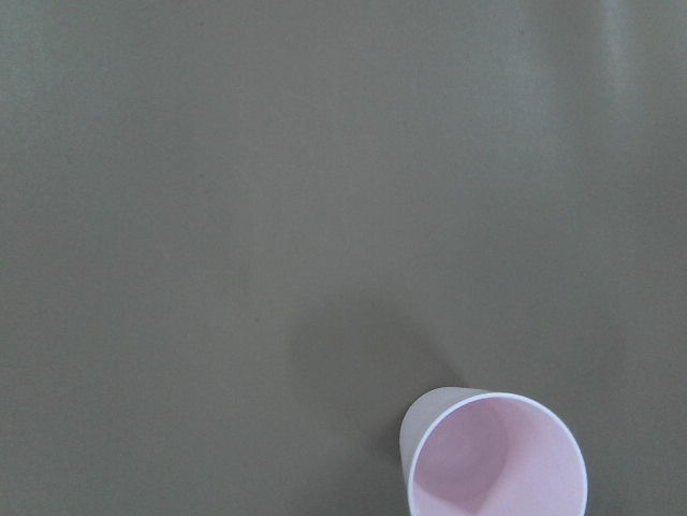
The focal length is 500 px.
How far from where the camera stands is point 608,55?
321 mm

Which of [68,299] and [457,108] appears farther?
[457,108]

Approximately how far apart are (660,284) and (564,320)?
2.62 inches

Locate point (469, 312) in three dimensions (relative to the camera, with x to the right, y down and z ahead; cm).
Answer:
(7.5, 3.1, 29.9)

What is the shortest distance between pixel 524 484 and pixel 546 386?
0.195ft

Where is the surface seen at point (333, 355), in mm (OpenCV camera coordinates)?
(-6, 55, 291)

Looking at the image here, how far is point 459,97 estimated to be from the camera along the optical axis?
312mm

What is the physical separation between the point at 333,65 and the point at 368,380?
0.632ft

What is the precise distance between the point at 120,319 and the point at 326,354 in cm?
12.0

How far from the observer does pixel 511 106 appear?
1.029 ft

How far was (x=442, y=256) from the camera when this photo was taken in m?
0.30

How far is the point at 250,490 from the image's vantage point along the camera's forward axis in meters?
0.28

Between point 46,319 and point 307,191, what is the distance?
0.545ft

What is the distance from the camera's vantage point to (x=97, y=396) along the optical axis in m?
0.28

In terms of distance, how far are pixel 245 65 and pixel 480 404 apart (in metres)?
0.25

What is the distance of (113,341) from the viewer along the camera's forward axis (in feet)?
0.93

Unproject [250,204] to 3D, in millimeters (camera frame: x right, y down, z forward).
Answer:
(-56, -33, 298)

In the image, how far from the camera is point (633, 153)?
12.41 inches

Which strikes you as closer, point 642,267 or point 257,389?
point 257,389

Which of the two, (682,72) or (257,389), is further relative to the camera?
(682,72)

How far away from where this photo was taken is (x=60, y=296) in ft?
0.94
